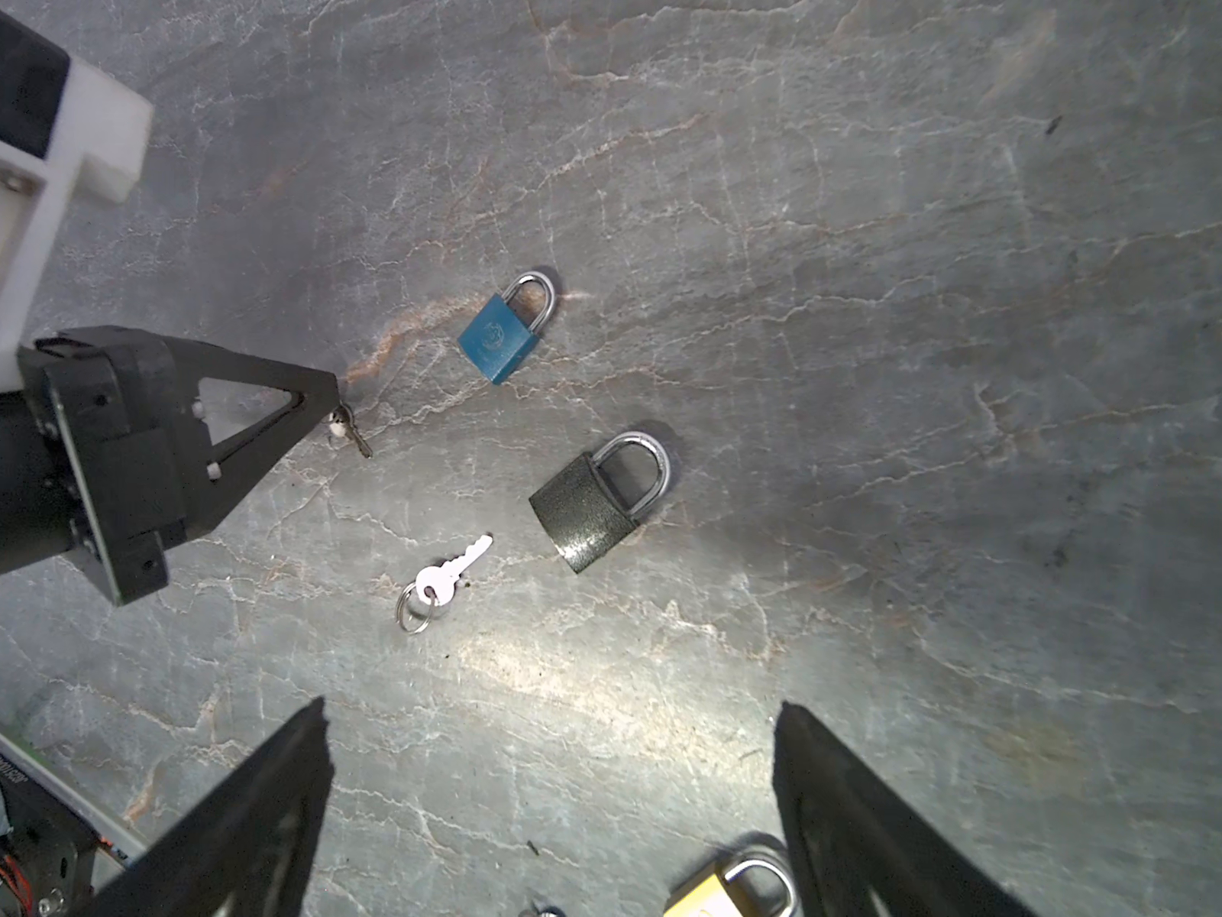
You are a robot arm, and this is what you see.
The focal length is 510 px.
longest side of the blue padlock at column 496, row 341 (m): 0.043
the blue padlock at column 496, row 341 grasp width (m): 0.026
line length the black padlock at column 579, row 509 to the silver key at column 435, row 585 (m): 0.076
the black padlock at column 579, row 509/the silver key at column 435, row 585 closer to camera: black padlock
